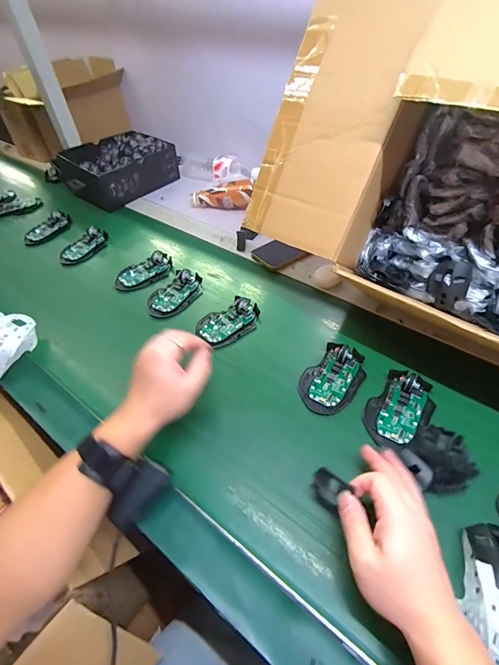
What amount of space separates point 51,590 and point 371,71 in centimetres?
68.9

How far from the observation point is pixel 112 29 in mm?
849

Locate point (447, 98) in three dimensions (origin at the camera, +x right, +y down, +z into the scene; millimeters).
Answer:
(196, -232, 346)

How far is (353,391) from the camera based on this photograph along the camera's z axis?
0.48 metres

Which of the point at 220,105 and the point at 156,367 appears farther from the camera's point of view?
the point at 220,105

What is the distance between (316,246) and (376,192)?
105 mm

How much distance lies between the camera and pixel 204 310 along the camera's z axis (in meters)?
0.61

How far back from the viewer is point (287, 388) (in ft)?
1.68

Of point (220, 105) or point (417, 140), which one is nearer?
point (417, 140)

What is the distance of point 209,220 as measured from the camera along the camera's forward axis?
824mm

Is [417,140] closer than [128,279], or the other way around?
[417,140]

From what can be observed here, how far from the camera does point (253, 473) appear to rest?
421 mm

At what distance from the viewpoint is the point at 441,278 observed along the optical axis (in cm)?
48.1

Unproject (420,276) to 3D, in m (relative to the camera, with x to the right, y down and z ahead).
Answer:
(0.245, -0.081, 0.501)

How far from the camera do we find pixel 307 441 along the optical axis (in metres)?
0.45

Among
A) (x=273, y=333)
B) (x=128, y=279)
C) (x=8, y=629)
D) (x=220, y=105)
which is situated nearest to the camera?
(x=8, y=629)

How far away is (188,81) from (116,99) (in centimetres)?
24.1

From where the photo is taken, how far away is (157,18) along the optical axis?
878 mm

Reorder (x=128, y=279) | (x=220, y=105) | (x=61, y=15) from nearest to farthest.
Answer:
(x=128, y=279)
(x=61, y=15)
(x=220, y=105)

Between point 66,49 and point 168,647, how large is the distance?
1166 mm

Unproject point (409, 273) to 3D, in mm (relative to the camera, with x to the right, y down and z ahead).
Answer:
(231, -86, 507)

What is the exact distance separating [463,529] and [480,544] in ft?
0.09

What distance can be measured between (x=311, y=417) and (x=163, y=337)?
0.22 meters
